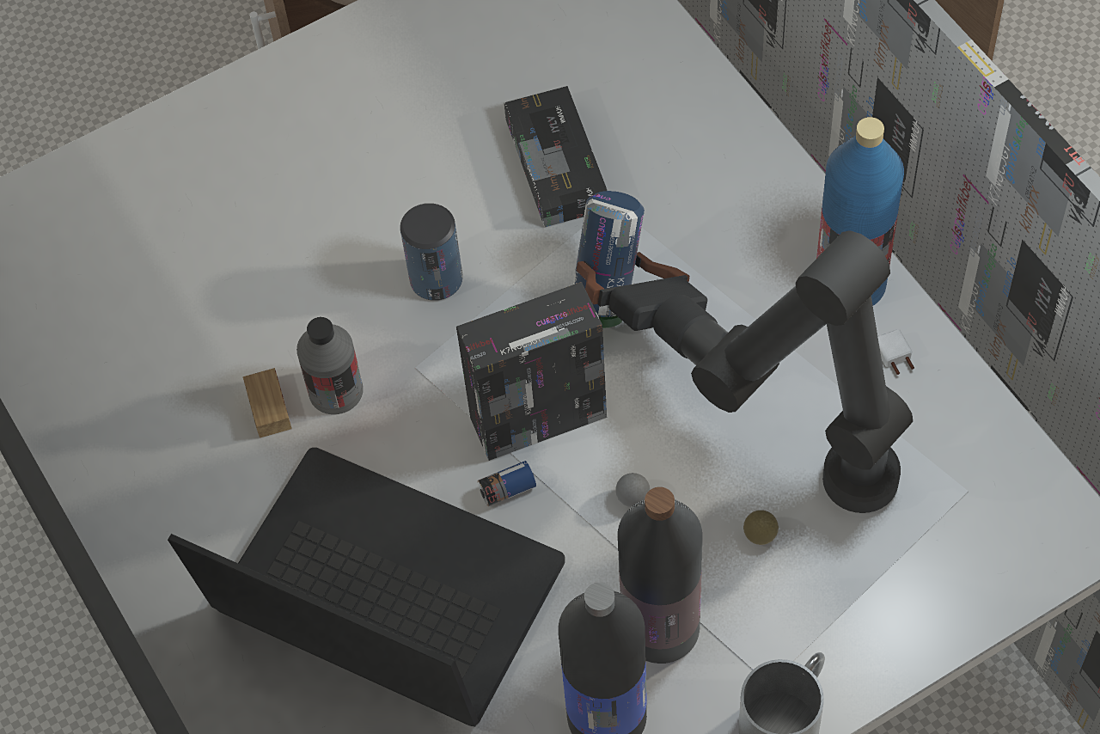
Ranking the surface at (253, 45) and the block at (266, 402) by depth, the farther comes out as the surface at (253, 45).
The image puts the bottle at (863, 191) at a depth of 2.48 metres.
The distance of the box at (554, 154) from the bottle at (863, 191) is about 0.46 metres.
Straight-line distance, the block at (266, 402) to the surface at (546, 548): 0.38 metres.
Of the two, the surface at (908, 282) and the surface at (820, 283), the one nearest the camera is the surface at (820, 283).
The segment joining the surface at (759, 24) and the surface at (432, 251) has a length of 0.61 metres.
Relative to the camera, the box at (554, 154) sits at a depth of 2.78 metres.
The surface at (546, 548) is at a depth of 2.53 metres.
